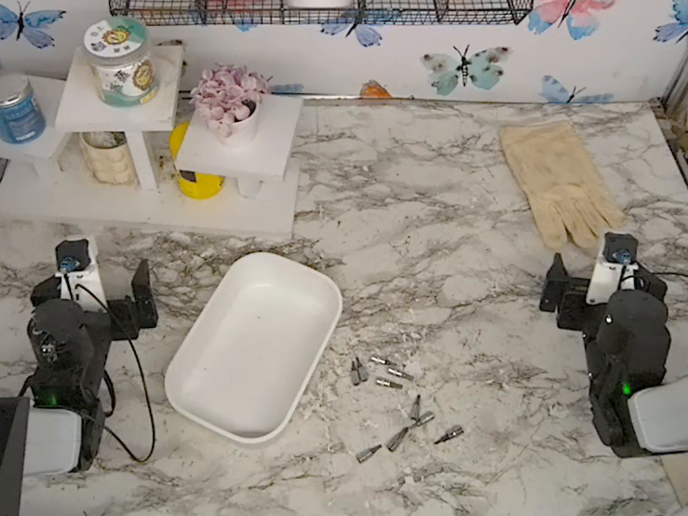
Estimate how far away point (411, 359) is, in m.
0.94
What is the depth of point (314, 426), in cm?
88.0
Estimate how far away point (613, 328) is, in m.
0.73
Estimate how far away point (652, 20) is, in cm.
113.7
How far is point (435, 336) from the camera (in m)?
0.96
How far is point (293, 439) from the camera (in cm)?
87.1
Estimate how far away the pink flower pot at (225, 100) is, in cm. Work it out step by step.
Endpoints: (190, 89), (260, 111)
True span ≈ 9.5 cm
Apparent span = √((260 − 190)² + (111 − 89)²) = 73 px
Focal length ≈ 700 px
Distance = focal length × true span / apparent span = 700 × 9.5 / 73 = 91.1 cm
